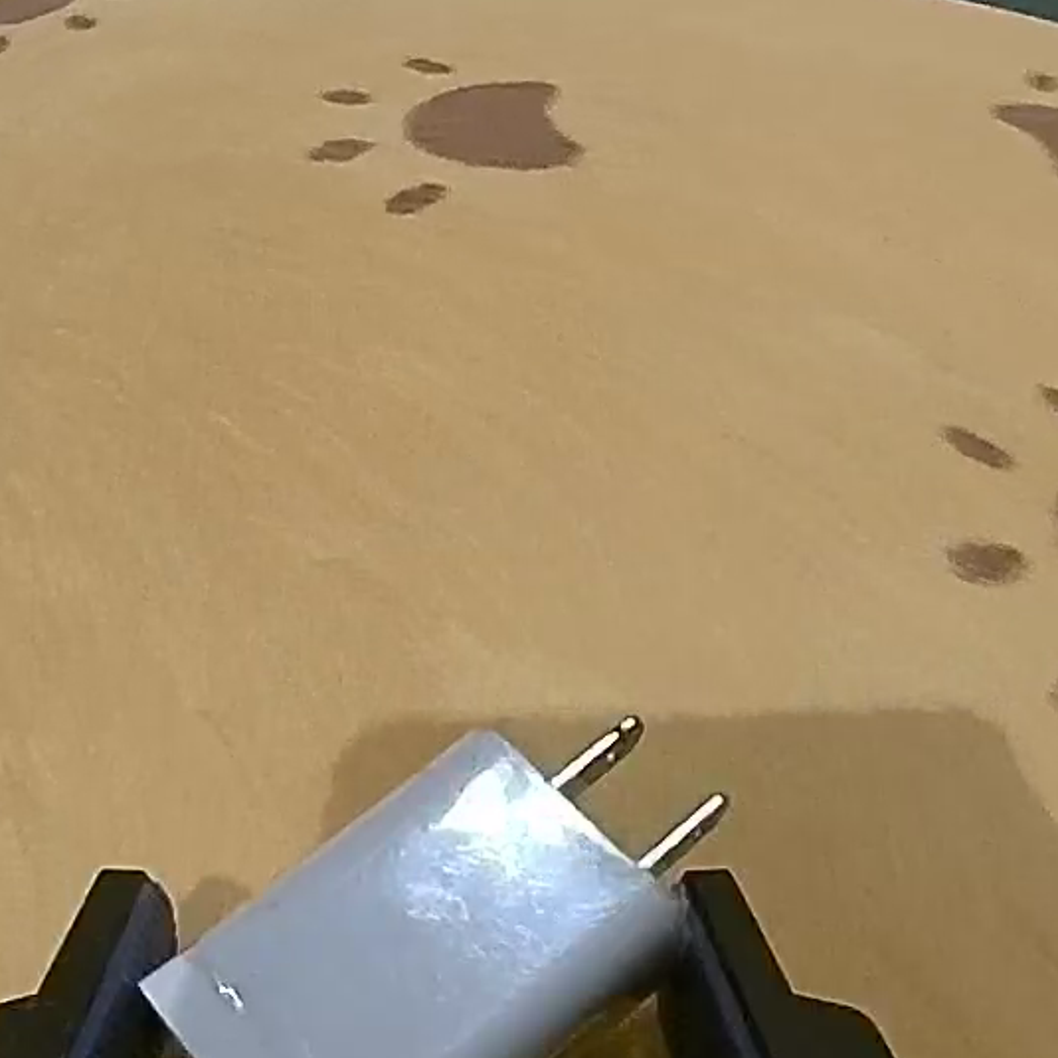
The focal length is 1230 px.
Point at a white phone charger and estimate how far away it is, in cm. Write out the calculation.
Position in the image: (434, 954)
Edges: (361, 817), (559, 1051)
Size in the image = √((559 − 361)² + (1051 − 817)²) = 307 px
Real size ≈ 2.8 cm
Distance from the camera = focal length × real size / size in the image = 1230 × 2.8 / 307 = 11.2 cm
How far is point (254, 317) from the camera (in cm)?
21.5
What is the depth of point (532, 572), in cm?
17.4
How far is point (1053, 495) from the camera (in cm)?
18.0
